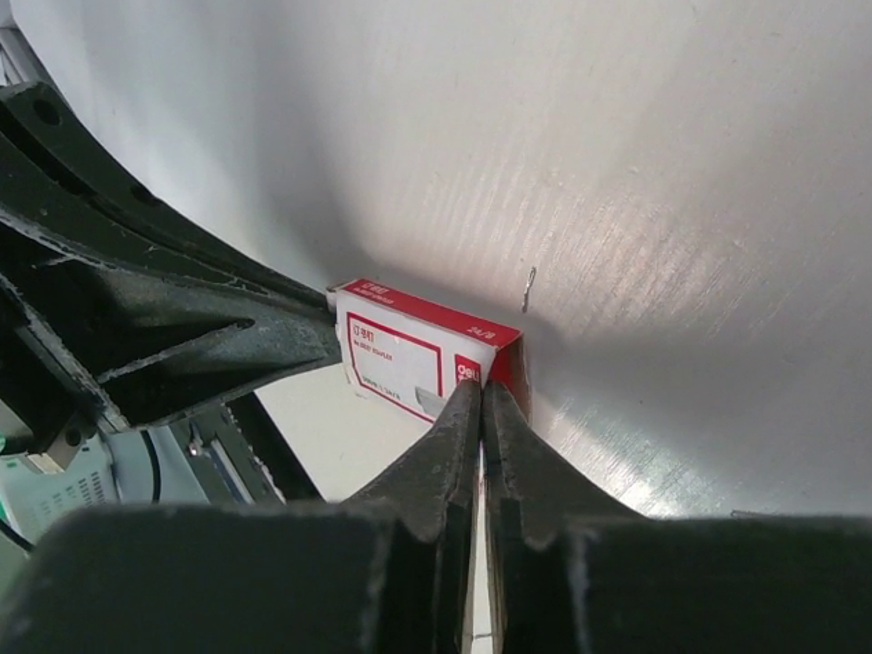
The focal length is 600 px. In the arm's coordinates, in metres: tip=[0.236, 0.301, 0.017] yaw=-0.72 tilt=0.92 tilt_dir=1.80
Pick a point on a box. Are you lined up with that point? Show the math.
Box: at (420, 347)
Where the gripper would land, going straight down: (512, 376)
Offset right in the image ≈ -0.020 m
Offset up in the image ≈ 0.006 m
Image right, in the arm's axes = (cos(yaw), sin(yaw)) = (cos(-0.72), sin(-0.72)) = (0.752, -0.659)
Image up, in the arm's axes = (-sin(yaw), cos(yaw)) = (0.659, 0.752)
Move = offset right × image right + offset up × image up = -0.020 × (0.752, -0.659) + 0.006 × (0.659, 0.752) = (-0.011, 0.018) m
New position = tip + move = (0.236, 0.301) + (-0.011, 0.018) = (0.225, 0.319) m
Distance to move = √((-0.011)² + 0.018²) = 0.021 m
Lined up (within 0.02 m)? 0.021 ≥ 0.02, so no
